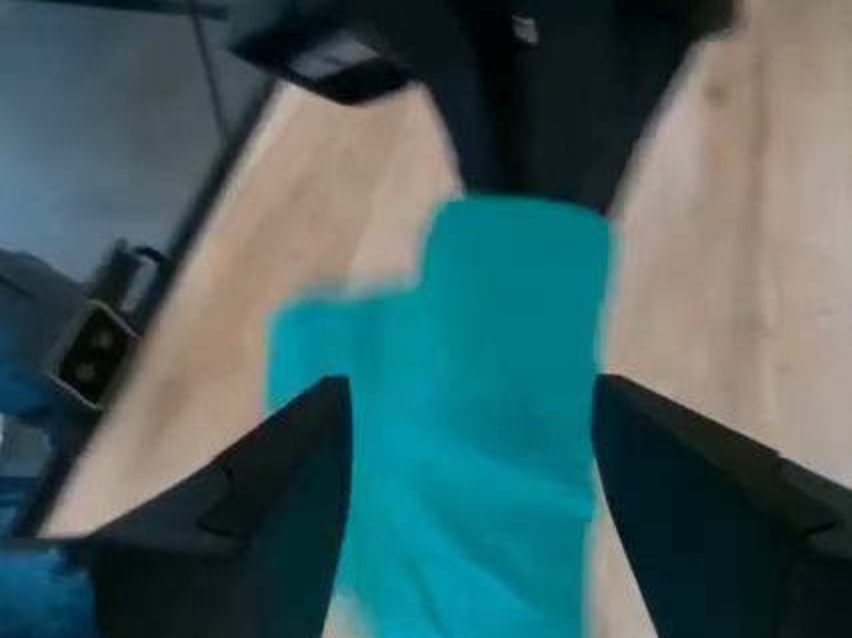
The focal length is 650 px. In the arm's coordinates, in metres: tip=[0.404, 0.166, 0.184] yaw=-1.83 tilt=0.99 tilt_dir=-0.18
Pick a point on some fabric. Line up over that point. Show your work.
Fabric: at (463, 349)
Where the gripper would land: (498, 617)
Gap right in the image ≈ -0.003 m
Gap up in the image ≈ 0.025 m
Image right, in the arm's axes = (cos(yaw), sin(yaw)) = (cos(-1.83), sin(-1.83)) = (-0.256, -0.967)
Image up, in the arm's axes = (-sin(yaw), cos(yaw)) = (0.967, -0.256)
Move = gap right × image right + gap up × image up = -0.003 × (-0.256, -0.967) + 0.025 × (0.967, -0.256) = (0.025, -0.003) m
Target = tip + move = (0.404, 0.166) + (0.025, -0.003) = (0.429, 0.163) m
Distance to move = √(0.025² + (-0.003)²) = 0.025 m
Lined up to begin with (within 0.02 m)? 0.025 ≥ 0.02, so no
